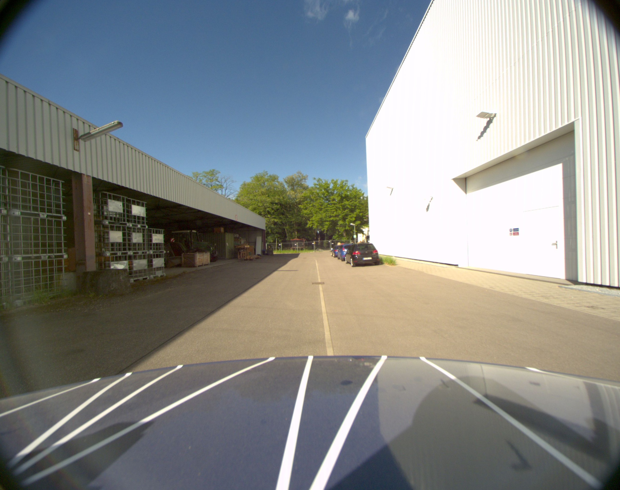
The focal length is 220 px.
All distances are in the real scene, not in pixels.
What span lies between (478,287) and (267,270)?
10884 mm

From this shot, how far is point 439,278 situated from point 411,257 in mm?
6985

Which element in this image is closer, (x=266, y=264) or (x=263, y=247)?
(x=266, y=264)

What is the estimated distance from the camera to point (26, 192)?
5.64m

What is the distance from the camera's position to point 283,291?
310 inches

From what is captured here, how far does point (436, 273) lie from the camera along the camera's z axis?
9.97 metres

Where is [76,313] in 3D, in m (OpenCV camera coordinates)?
(-5.89, 1.66, 5.47)

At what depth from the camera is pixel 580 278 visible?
5.67 meters

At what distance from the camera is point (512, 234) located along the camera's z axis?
27.5 feet

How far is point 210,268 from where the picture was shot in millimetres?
15219

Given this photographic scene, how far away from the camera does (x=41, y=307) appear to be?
576 centimetres

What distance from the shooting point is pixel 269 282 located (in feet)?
31.2

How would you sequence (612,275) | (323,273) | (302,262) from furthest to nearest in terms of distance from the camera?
(302,262) → (323,273) → (612,275)

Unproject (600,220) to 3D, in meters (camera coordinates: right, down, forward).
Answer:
(6.95, -0.64, 5.23)

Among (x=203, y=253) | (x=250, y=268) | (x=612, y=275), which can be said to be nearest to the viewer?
(x=612, y=275)

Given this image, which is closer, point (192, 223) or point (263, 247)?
point (192, 223)

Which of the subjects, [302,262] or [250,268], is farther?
[302,262]

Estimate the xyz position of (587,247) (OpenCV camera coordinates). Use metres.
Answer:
(6.98, 0.00, 5.50)

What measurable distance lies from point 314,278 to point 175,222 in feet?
76.6

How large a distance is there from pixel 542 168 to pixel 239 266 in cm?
1681

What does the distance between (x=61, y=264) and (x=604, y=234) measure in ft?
52.2

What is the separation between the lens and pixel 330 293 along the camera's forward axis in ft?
25.1

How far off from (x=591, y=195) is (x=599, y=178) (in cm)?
41
